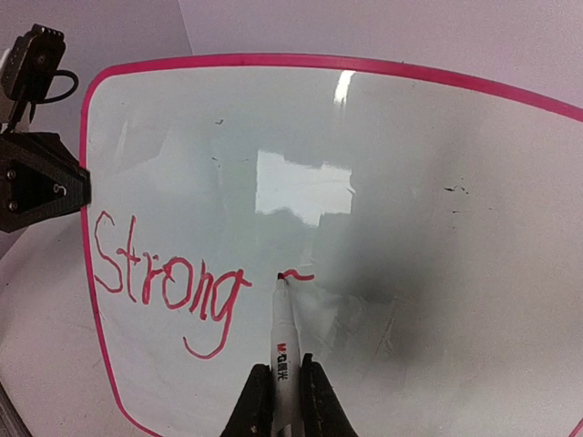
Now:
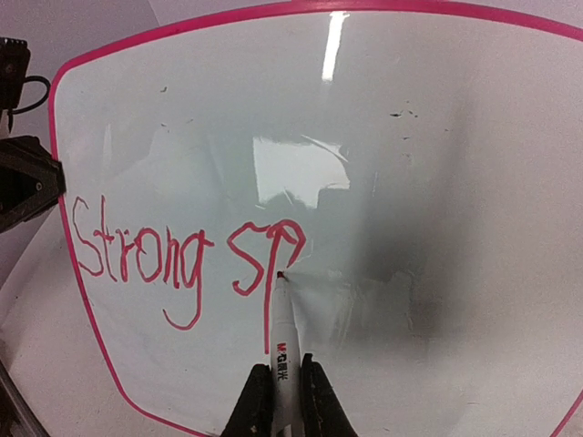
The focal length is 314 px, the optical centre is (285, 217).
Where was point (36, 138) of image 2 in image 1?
[57, 135]
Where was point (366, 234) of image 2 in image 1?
[403, 296]
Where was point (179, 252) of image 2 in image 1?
[212, 287]
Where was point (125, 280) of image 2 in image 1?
[145, 303]
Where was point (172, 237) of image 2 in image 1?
[207, 271]
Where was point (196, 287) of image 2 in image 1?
[224, 321]
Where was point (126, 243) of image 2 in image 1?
[153, 268]
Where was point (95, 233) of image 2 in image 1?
[118, 251]
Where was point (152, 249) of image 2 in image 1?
[182, 279]
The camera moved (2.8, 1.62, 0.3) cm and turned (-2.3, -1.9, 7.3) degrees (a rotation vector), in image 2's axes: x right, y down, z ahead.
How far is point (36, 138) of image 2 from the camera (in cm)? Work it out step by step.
Same point in image 1: (57, 135)
Lens distortion: too large to triangulate
Estimated depth ≈ 18.5 cm
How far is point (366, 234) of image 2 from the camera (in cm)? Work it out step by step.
Same point in image 1: (403, 296)
Lens distortion: too large to triangulate
Estimated depth ≈ 13.1 cm
